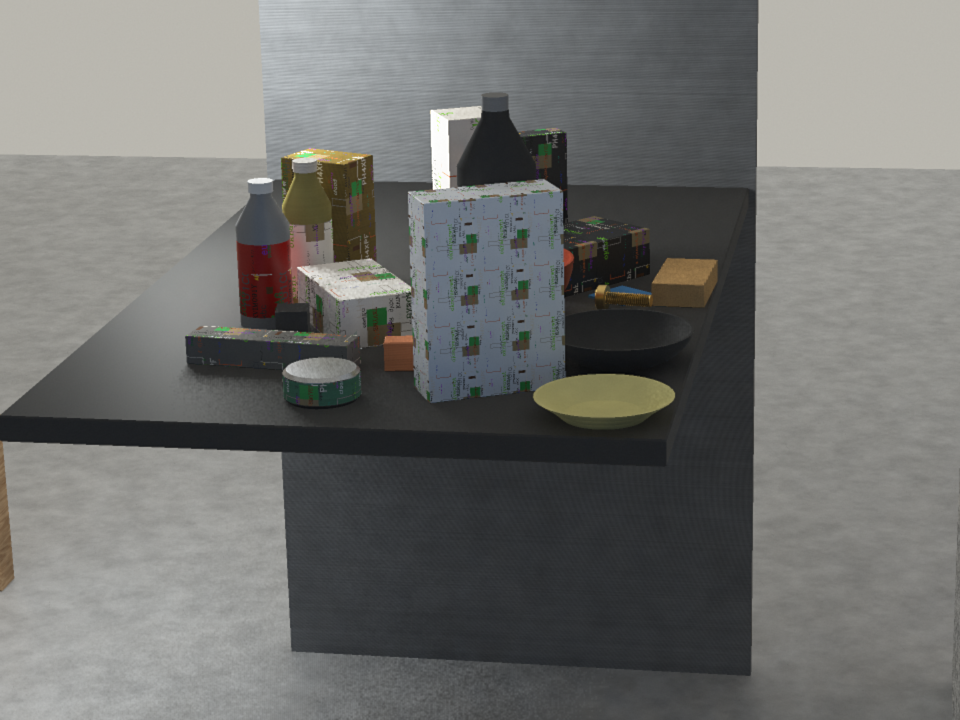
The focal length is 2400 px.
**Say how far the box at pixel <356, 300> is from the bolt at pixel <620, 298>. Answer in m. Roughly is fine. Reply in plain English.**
The direct distance between the box at pixel <356, 300> and the bolt at pixel <620, 298> works out to 0.3 m.

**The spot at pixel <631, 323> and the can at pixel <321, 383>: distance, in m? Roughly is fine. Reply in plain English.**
The vector from the spot at pixel <631, 323> to the can at pixel <321, 383> has a length of 0.4 m.

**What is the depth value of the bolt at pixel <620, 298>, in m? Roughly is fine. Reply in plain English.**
The bolt at pixel <620, 298> has a depth from the camera of 2.9 m.

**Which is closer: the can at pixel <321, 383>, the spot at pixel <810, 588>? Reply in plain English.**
Weighing the can at pixel <321, 383> against the spot at pixel <810, 588> for camera distance, the nearer is the can at pixel <321, 383>.

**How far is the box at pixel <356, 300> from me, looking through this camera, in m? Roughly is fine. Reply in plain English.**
Measured from the camera, the box at pixel <356, 300> is 2.8 m away.

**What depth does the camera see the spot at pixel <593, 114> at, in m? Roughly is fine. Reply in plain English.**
The spot at pixel <593, 114> is at a depth of 3.6 m.

